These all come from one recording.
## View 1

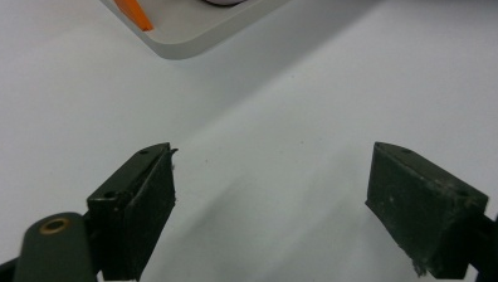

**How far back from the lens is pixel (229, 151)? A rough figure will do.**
Roughly 14 cm.

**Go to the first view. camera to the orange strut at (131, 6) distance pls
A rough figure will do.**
It's roughly 17 cm from the lens.

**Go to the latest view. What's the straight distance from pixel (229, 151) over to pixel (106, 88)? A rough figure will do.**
About 10 cm, straight-line.

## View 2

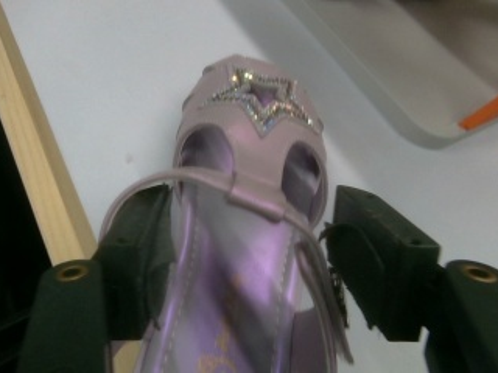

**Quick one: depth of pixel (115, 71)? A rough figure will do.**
Looks like 19 cm.

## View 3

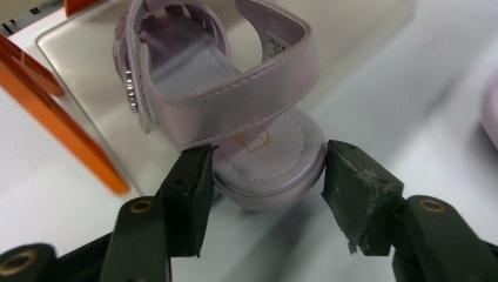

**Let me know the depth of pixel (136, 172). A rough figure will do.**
I'd estimate 14 cm.

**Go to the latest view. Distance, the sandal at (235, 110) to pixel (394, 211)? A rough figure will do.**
5 cm

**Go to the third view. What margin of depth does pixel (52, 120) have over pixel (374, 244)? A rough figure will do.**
It's 4 cm farther away.

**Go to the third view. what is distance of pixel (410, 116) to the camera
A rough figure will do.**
It's 14 cm away.

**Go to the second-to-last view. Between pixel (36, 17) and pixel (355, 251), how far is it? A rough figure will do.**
Somewhere around 22 cm.

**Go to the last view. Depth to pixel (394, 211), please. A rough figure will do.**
Its depth is about 7 cm.

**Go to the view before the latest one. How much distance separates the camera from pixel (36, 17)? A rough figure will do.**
19 cm or so.

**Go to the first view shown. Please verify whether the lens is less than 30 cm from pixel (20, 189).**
Yes

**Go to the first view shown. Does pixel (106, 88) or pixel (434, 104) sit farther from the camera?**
Pixel (106, 88) is further.

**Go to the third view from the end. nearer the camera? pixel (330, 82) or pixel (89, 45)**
The closer one is pixel (330, 82).

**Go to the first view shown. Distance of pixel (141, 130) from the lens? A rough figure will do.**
15 cm, roughly.

